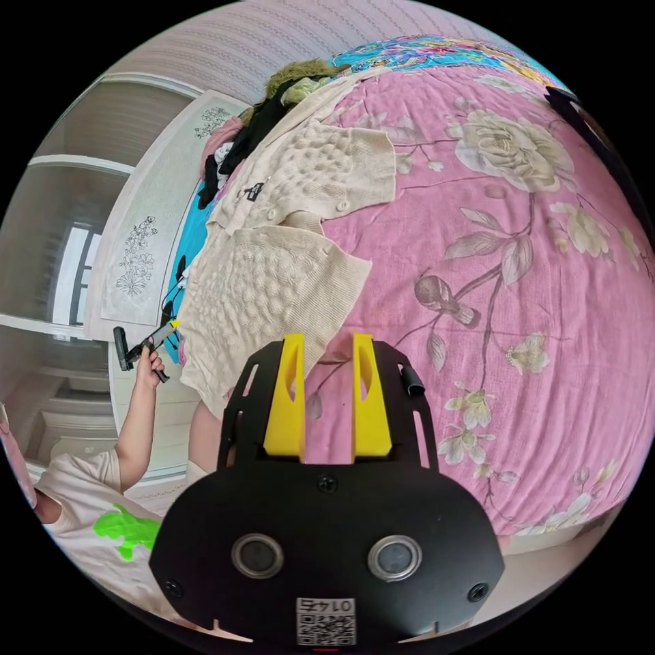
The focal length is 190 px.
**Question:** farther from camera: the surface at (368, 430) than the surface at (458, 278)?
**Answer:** nope

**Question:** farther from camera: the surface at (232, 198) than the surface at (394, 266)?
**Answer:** yep

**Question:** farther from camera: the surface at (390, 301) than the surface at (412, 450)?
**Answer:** yep

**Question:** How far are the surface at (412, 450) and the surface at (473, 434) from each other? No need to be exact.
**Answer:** 98 mm

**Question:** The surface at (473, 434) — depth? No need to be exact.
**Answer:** 104 mm

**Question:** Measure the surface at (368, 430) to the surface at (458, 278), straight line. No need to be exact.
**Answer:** 126 mm

